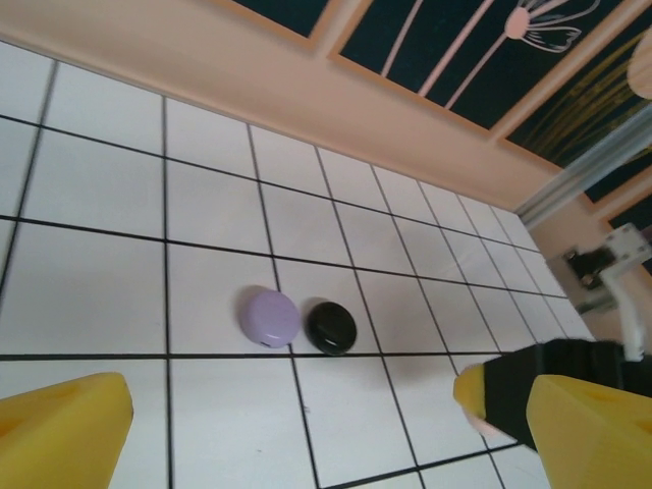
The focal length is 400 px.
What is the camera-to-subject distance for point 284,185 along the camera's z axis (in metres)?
0.463

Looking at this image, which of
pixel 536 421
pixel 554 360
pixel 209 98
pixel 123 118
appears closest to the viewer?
pixel 536 421

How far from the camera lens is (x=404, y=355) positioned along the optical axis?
407mm

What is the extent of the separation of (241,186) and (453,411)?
0.312m

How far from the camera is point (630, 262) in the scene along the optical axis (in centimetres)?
22.7

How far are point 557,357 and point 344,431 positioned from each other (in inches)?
6.74

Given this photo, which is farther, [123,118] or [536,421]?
[123,118]

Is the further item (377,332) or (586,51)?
(586,51)

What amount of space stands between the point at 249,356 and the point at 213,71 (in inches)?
13.24

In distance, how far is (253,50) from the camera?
1.503 feet

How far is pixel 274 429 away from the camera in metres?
0.289

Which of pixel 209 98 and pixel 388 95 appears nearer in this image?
pixel 209 98

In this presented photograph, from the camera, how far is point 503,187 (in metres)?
0.796

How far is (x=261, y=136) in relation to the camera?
49.5 cm

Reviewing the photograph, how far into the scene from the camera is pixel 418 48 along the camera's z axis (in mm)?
505

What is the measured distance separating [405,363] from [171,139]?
1.072 feet

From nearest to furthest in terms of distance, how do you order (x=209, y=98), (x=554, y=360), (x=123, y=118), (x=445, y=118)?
1. (x=554, y=360)
2. (x=123, y=118)
3. (x=209, y=98)
4. (x=445, y=118)

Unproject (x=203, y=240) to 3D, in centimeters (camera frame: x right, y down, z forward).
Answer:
(-10.6, -0.5, 35.4)

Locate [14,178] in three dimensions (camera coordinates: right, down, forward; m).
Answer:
(-0.229, -0.050, 0.295)

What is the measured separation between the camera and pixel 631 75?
24.74 inches

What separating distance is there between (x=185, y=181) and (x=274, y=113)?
0.199m

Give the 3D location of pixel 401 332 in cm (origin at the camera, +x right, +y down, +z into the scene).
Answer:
(8.2, 9.0, 42.3)

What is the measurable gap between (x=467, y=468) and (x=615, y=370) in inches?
8.43
